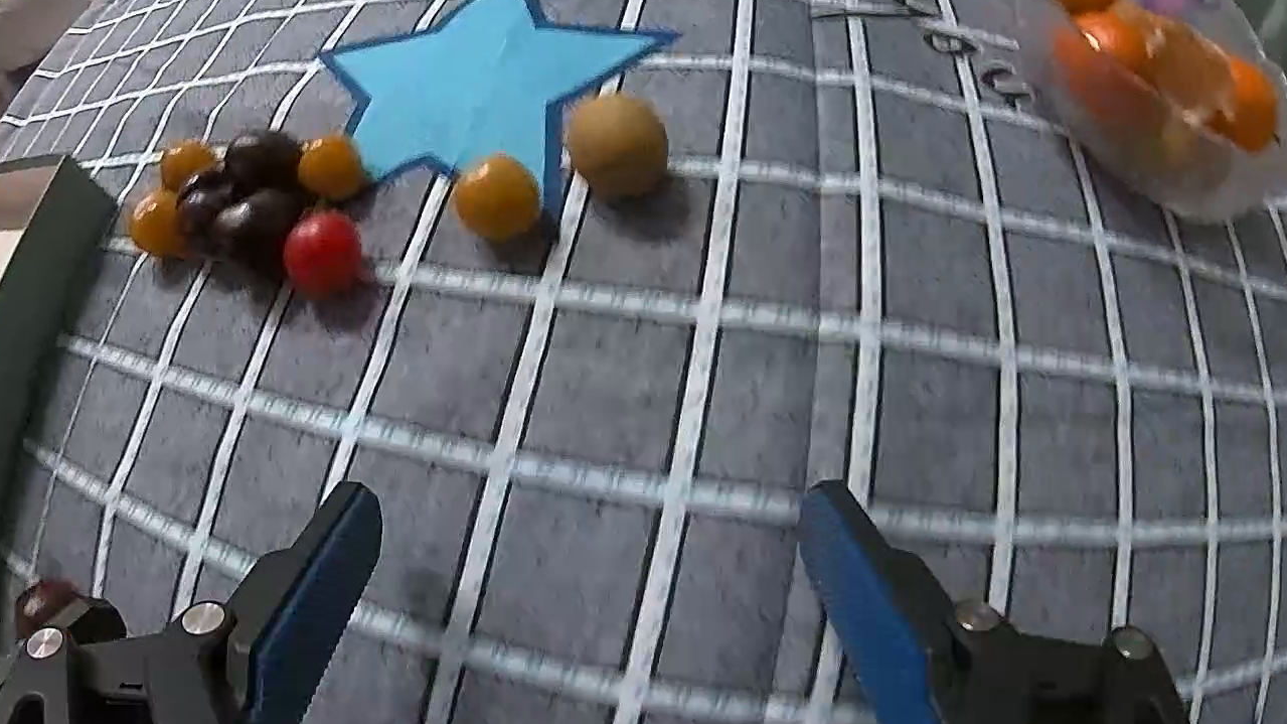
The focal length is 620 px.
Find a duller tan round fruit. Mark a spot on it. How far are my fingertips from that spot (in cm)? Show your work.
Where the fingertips would meet: pixel (592, 498), depth: about 12.9 cm
Duller tan round fruit: pixel (616, 141), depth: about 14.4 cm
Ahead = object depth - fingertip depth = 14.4 - 12.9 = 1.5 cm
Right of the fingertips: about 0.6 cm
Down from the fingertips: about -8.1 cm
Total distance = sqrt(ahead^2 + right^2 + down^2) = sqrt(1.5^2 + 0.6^2 + (-8.1)^2) = 8.3 cm
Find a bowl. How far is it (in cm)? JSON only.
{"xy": [1097, 105], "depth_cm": 12.4}
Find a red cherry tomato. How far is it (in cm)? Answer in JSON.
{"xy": [326, 246], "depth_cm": 14.8}
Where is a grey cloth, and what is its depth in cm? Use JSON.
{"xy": [583, 719], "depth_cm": 10.7}
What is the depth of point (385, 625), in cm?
12.0
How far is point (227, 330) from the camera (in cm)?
16.0
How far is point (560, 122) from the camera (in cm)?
17.3
